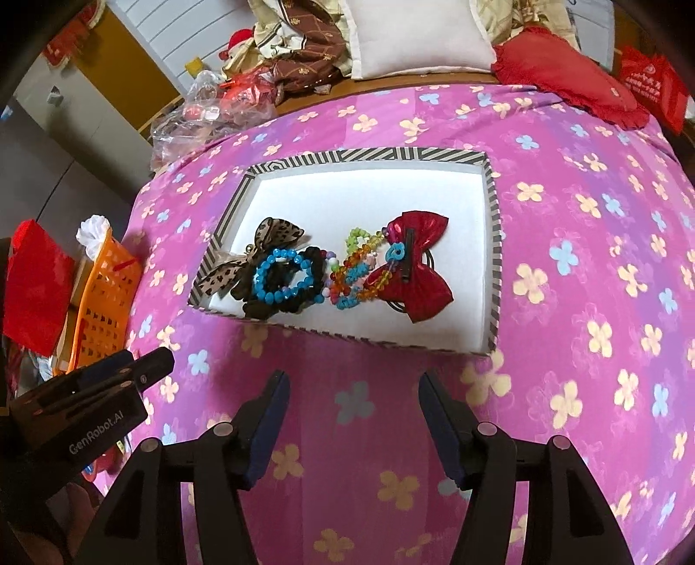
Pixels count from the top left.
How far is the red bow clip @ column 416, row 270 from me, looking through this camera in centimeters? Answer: 23.4 centimeters
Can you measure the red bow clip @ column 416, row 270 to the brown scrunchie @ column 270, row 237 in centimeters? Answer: 15.7 centimeters
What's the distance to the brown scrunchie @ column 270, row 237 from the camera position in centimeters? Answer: 27.4 centimeters
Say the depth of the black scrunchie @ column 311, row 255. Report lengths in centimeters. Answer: 27.2 centimeters
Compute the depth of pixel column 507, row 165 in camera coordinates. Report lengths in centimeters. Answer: 26.7 centimeters
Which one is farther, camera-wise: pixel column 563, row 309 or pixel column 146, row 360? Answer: pixel column 563, row 309
